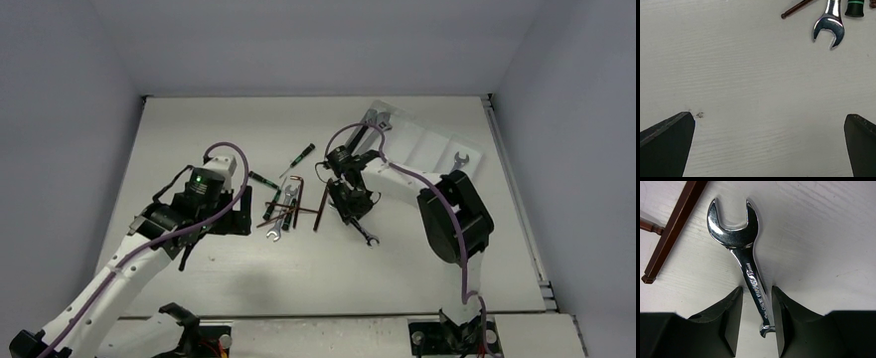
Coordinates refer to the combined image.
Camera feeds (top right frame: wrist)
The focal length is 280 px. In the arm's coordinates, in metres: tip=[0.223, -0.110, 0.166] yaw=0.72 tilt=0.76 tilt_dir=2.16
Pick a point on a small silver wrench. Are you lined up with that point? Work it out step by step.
Small silver wrench: at (834, 1)
Where the gripper would land if lowered vertically: (758, 84)
Offset right in the picture ~ 0.080 m
Offset up in the picture ~ 0.087 m
Picture right, in the arm's axes = (cos(yaw), sin(yaw)) = (cos(0.72), sin(0.72)) = (0.752, 0.659)
Picture up, in the arm's axes = (-sin(yaw), cos(yaw)) = (-0.659, 0.752)
Move = offset right * picture right + offset up * picture up = 0.080 * (0.752, 0.659) + 0.087 * (-0.659, 0.752) = (0.003, 0.118) m
Target = tip + move = (0.223, -0.110) + (0.003, 0.118) = (0.226, 0.008) m
Distance to move = sqrt(0.003**2 + 0.118**2) = 0.118 m
Lined up (within 0.02 m)? 0.118 >= 0.02, so no
